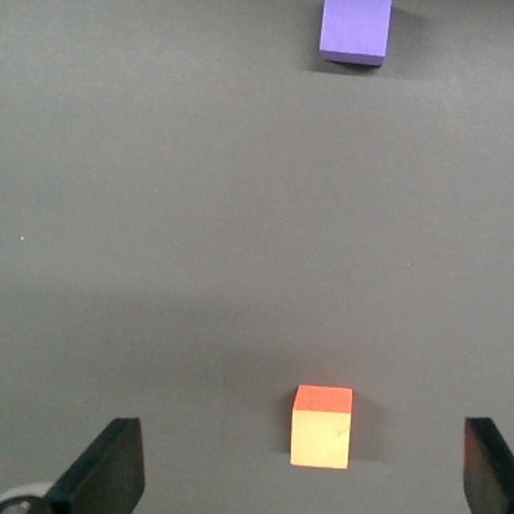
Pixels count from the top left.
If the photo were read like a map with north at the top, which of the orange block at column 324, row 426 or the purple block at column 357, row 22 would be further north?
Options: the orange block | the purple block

the purple block

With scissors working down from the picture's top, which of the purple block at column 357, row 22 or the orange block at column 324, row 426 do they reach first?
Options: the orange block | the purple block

the purple block

